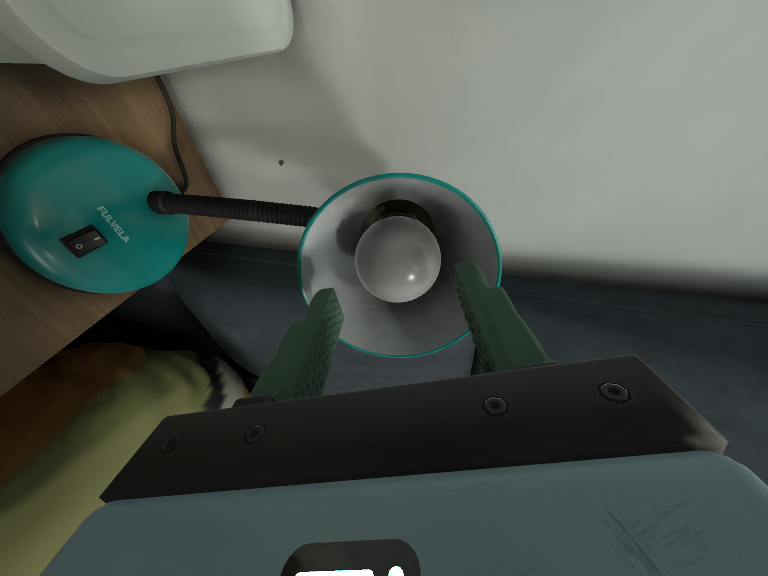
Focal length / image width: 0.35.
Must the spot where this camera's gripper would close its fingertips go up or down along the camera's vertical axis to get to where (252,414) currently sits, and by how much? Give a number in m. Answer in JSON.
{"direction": "down", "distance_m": 0.027}

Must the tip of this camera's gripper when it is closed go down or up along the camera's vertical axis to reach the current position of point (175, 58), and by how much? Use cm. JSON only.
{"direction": "up", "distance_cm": 11.7}

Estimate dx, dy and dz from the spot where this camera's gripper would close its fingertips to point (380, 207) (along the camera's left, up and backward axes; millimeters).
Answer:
(9, 65, -73)

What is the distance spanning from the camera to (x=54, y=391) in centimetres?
33.4

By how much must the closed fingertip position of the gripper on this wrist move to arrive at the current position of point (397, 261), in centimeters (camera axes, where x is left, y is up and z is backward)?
(-0.1, 1.7, -0.8)

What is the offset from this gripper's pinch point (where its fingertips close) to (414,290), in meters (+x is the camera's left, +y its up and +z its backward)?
(-0.012, 0.001, -0.019)

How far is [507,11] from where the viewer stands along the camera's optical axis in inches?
7.56

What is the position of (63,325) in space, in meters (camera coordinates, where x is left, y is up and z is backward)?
(0.274, -0.032, -0.248)

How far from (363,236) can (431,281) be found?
49mm

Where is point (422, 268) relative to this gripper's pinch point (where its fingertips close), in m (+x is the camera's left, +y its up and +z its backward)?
(-0.016, 0.013, -0.012)

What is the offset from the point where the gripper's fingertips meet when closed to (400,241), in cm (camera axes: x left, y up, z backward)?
(-0.3, 2.8, -0.9)

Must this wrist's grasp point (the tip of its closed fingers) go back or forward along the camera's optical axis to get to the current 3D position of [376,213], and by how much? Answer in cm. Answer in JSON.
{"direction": "forward", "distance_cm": 7.8}

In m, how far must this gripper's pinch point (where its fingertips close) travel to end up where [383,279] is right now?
0.016

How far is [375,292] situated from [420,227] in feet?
0.154

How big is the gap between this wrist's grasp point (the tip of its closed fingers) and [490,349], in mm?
72

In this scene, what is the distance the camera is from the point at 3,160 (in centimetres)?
20.3

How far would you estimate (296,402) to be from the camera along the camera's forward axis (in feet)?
0.223

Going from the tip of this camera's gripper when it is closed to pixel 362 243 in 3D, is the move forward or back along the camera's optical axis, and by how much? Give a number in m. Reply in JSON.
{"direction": "forward", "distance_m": 0.021}

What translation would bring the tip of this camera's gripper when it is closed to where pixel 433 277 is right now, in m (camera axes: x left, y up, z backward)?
(-0.023, 0.009, -0.022)

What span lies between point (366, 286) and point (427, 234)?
0.159 ft
